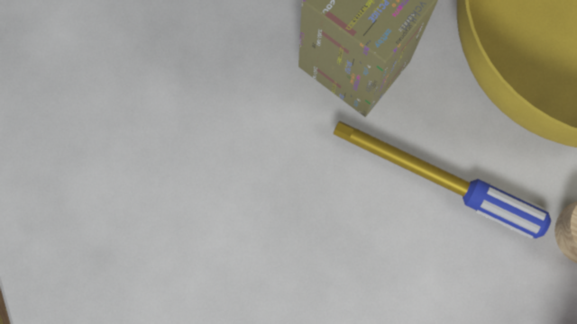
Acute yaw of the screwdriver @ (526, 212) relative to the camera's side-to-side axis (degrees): 26°
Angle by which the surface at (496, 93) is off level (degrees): 85°
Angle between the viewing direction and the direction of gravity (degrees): 12°
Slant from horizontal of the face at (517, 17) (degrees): 0°
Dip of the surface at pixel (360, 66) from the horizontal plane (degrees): 90°
